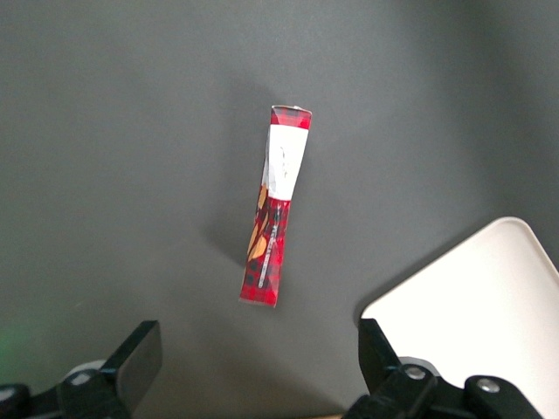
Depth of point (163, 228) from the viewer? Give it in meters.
0.460m
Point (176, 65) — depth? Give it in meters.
0.425m
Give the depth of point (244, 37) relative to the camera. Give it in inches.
16.5in
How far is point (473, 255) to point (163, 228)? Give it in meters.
0.425m
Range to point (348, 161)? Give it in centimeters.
44.4cm
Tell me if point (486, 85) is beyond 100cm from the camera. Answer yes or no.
No
